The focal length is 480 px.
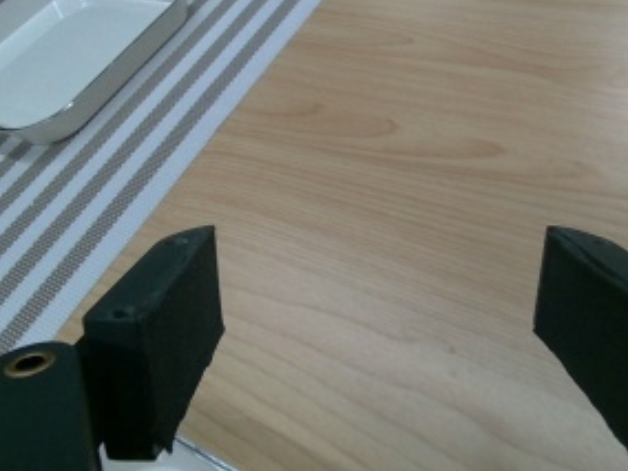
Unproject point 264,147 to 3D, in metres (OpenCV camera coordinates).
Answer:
(-0.024, -0.043, 0.236)

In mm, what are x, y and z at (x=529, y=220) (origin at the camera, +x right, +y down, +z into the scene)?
(83, -6, 181)

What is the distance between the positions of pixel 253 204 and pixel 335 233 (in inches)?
1.68

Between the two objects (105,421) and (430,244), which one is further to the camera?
(430,244)

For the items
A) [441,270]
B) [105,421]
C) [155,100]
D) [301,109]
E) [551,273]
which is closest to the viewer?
[105,421]

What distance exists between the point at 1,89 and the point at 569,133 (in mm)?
341

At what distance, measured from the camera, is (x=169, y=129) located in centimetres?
26.0

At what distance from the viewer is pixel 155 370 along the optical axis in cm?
6.9

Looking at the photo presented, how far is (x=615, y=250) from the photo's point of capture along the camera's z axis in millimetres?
83

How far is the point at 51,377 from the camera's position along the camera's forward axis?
0.06 metres

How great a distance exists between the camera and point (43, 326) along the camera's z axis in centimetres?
20.7

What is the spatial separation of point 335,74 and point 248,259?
11.6 centimetres

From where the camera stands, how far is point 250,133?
24.4 cm

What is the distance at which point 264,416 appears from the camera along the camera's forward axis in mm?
165

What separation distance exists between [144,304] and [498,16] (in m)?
0.25

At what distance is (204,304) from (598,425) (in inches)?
4.87

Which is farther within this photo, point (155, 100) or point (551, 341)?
point (155, 100)

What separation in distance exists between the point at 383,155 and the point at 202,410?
0.419 ft

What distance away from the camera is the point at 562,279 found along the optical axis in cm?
8.8

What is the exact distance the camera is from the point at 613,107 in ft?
0.66

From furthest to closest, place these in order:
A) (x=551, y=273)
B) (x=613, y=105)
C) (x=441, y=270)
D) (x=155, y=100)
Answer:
1. (x=155, y=100)
2. (x=613, y=105)
3. (x=441, y=270)
4. (x=551, y=273)

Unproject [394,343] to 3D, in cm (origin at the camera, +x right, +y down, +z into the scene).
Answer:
(2.8, 3.8, 16.7)

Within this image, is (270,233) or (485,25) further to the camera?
(485,25)
